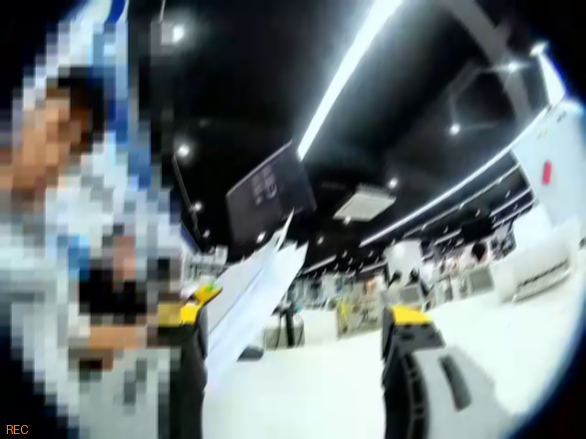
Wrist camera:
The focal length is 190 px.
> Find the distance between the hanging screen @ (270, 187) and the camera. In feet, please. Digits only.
3
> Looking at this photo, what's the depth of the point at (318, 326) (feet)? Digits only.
6
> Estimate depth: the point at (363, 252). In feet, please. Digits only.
18
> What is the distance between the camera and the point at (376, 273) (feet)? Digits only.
17
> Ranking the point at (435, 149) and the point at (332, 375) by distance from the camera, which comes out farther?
point at (435, 149)
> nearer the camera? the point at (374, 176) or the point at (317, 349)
point at (317, 349)
